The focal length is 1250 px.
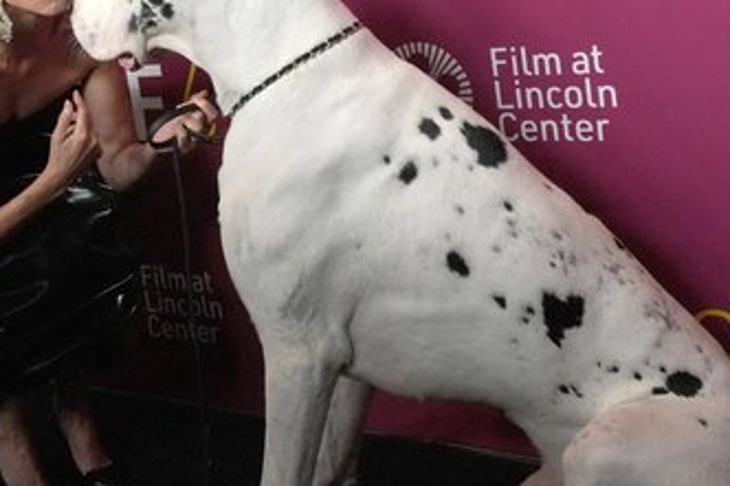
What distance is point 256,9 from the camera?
2090mm

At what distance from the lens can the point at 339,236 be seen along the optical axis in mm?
2125

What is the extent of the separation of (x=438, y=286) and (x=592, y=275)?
26 centimetres

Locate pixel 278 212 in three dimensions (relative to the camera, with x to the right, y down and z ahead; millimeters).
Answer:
(-147, -52, 2110)

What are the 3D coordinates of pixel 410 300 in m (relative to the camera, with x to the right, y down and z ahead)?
(0.08, 0.10, 2.14)

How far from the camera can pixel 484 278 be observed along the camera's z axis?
6.90 feet

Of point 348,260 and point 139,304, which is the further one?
point 139,304

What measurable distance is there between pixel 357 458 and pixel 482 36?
0.95 m

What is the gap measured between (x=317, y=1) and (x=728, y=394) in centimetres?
95

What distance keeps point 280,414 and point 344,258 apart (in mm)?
303

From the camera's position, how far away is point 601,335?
212cm

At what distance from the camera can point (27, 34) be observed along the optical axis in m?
2.71

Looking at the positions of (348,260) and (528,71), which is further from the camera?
(528,71)

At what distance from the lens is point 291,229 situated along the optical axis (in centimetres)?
211

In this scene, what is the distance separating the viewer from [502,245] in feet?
6.91

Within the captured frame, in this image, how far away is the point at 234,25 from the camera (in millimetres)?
2107

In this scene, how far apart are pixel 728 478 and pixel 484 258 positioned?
0.51m

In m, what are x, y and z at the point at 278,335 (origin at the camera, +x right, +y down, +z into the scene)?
(-0.15, 0.16, 2.18)

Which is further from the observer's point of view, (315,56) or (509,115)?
(509,115)

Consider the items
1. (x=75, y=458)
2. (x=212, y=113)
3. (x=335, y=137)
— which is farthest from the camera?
(x=75, y=458)

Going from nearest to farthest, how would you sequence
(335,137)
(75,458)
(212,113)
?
1. (335,137)
2. (212,113)
3. (75,458)

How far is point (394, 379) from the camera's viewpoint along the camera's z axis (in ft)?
7.37

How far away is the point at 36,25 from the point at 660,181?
4.50ft
